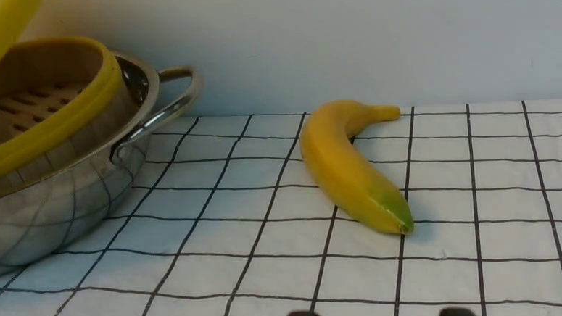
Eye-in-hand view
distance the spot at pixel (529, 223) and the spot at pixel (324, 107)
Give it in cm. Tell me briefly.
Close to 20.2cm.

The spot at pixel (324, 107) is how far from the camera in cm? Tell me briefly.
It's 54.4cm away.

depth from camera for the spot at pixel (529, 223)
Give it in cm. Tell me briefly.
The depth is 40.9cm.

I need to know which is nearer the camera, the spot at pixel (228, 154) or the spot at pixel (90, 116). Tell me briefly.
The spot at pixel (90, 116) is closest.

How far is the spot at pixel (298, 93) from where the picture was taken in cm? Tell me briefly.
Somewhere near 59.6cm.

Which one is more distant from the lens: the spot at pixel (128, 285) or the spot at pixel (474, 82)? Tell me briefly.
Looks like the spot at pixel (474, 82).

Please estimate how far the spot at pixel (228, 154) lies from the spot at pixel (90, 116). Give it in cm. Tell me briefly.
Somewhere around 13.8cm.

